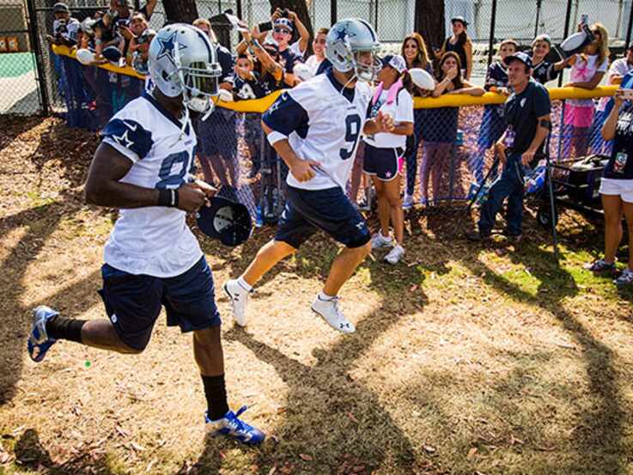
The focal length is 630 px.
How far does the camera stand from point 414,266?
246 inches

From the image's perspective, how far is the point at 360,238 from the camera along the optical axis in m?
4.59

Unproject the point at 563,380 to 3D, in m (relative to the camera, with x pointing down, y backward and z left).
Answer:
(0.98, -4.30, -1.69)

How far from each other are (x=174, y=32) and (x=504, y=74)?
6077 mm

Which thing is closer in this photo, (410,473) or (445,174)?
(410,473)

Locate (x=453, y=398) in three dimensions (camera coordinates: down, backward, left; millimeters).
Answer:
(1049, -4103, -892)

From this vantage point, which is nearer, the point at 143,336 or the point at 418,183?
the point at 143,336

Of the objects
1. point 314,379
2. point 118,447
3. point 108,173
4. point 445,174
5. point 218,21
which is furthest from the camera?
point 218,21

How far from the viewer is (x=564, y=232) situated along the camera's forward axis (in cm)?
716

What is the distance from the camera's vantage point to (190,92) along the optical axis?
3.13 metres

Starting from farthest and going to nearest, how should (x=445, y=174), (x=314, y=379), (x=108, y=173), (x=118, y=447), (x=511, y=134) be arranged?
(x=445, y=174), (x=511, y=134), (x=314, y=379), (x=118, y=447), (x=108, y=173)

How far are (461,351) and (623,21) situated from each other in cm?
2052

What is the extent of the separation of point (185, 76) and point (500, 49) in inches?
263

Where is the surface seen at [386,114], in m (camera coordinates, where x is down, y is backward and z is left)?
(-0.91, -4.66, -0.52)

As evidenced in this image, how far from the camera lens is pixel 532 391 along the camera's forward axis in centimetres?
417

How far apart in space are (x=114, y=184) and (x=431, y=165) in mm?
5236

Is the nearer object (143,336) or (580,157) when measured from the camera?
(143,336)

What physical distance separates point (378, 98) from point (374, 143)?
1.50ft

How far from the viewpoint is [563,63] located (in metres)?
8.75

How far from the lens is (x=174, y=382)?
13.9 ft

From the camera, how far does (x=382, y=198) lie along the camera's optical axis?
6564 mm

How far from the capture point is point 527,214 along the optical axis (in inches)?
301

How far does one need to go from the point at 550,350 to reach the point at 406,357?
43.5 inches
